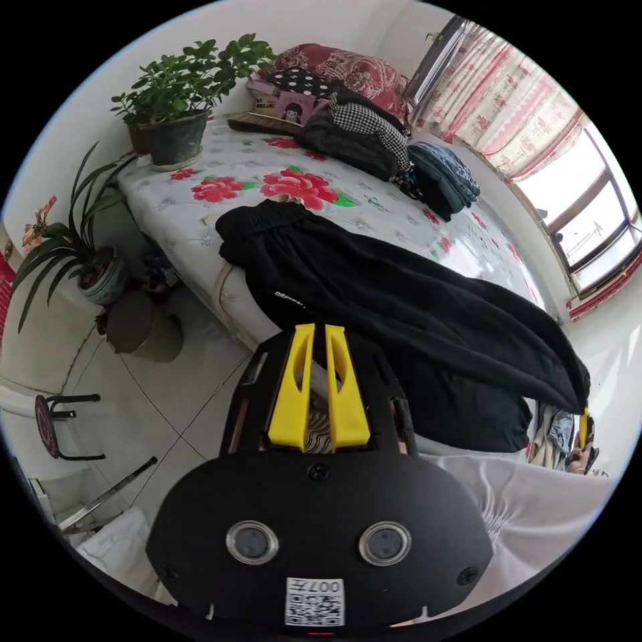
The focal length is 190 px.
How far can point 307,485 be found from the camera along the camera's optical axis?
42mm

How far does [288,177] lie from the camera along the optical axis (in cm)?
41.8

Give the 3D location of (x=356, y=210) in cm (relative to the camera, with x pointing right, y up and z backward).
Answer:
(8.9, 30.2, -43.6)

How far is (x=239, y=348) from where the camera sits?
3.256ft

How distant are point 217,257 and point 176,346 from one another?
840 millimetres

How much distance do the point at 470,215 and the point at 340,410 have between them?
55.84 inches

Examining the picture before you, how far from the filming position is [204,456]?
28.73 inches

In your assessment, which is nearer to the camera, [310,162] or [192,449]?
[310,162]

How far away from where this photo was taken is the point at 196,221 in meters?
0.290

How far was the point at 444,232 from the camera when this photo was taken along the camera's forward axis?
57.0cm

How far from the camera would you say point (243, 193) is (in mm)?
356

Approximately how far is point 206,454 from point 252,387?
3.592 ft

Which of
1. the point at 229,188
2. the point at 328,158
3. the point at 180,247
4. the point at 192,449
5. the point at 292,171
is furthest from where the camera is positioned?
the point at 192,449

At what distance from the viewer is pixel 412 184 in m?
0.595

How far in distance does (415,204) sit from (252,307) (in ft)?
2.321

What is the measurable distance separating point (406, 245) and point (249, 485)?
21.12 inches

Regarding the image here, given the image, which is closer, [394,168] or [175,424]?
[394,168]

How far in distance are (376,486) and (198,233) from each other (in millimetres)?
412

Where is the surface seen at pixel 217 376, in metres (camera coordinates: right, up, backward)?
(-0.566, -0.275, -0.898)

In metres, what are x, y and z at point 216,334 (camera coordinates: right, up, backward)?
(-0.610, -0.052, -0.977)

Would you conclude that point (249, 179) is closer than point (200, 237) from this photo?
No

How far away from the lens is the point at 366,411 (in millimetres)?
70

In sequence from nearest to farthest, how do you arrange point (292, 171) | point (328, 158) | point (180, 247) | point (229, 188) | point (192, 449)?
point (180, 247) → point (229, 188) → point (292, 171) → point (328, 158) → point (192, 449)
